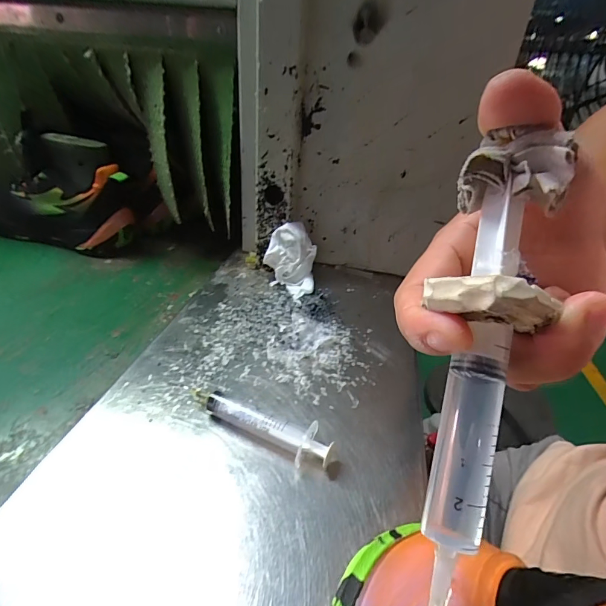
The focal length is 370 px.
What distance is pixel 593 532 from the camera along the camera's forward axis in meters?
0.253

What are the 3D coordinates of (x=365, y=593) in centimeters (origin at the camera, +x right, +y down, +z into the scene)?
(2.0, 9.5, 12.1)

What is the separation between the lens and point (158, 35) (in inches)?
15.04

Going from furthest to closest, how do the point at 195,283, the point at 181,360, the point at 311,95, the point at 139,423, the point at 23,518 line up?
the point at 195,283, the point at 311,95, the point at 181,360, the point at 139,423, the point at 23,518

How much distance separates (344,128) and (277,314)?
211 mm

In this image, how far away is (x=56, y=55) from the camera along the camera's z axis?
42.9cm

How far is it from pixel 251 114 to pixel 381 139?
0.141 m

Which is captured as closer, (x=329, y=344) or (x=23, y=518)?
(x=23, y=518)

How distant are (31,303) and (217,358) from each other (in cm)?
24.5

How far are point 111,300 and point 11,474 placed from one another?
8.33 inches

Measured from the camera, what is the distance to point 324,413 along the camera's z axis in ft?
0.917

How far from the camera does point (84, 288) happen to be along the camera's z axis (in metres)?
0.442

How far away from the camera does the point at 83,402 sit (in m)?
0.304

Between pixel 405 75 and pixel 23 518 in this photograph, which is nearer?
pixel 23 518

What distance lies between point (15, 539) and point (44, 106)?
0.498m

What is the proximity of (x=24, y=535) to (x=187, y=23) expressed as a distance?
42.7 centimetres

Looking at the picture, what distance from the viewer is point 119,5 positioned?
1.206ft

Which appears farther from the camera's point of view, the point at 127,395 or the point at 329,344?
the point at 329,344

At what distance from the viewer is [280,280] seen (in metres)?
0.433

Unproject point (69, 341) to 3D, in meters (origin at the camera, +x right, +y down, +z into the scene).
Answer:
(-0.228, 0.038, 0.365)

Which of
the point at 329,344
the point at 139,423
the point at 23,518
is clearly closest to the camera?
the point at 23,518

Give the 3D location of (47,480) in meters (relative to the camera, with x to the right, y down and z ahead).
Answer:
(-0.152, 0.106, 0.223)

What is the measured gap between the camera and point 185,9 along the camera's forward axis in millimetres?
350
